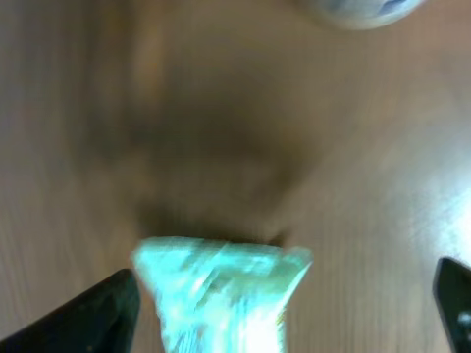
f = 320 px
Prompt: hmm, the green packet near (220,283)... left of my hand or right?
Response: left

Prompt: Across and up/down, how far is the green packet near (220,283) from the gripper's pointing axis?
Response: 32 mm left and 52 mm down

